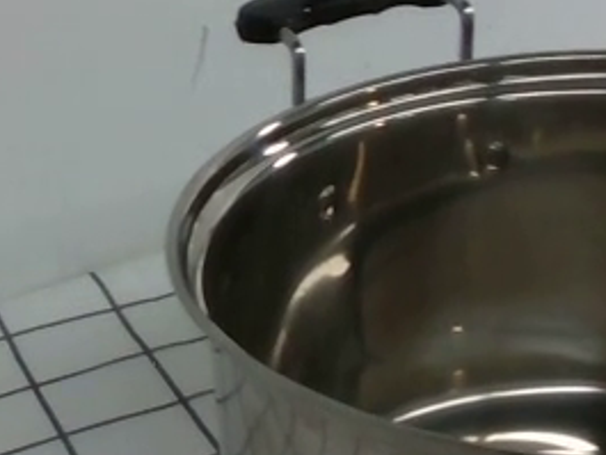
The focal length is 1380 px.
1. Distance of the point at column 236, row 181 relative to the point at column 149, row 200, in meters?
Looks like 0.242 meters.
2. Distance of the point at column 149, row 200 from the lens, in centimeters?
Depth: 64.7 centimeters.
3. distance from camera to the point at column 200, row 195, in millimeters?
It's about 390 millimeters away.
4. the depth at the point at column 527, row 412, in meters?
Depth: 0.496 meters.
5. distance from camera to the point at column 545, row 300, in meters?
0.489 meters or so.
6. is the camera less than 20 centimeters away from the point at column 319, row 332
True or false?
false
